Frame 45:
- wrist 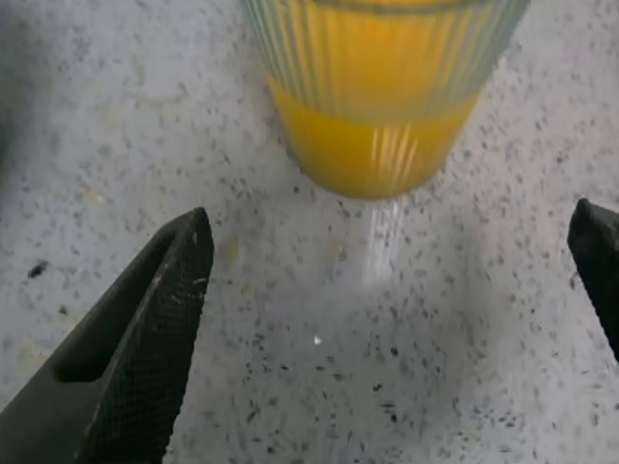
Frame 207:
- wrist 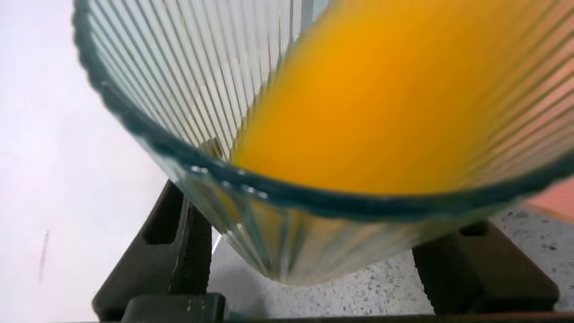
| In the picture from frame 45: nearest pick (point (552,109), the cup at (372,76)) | the cup at (372,76) |
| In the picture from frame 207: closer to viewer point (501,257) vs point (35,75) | point (501,257) |
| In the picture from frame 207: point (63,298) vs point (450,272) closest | point (450,272) |
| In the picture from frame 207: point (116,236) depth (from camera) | 38.1 cm |
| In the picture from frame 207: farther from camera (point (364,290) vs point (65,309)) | point (65,309) |
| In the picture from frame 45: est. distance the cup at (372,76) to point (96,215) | 13.7 cm |
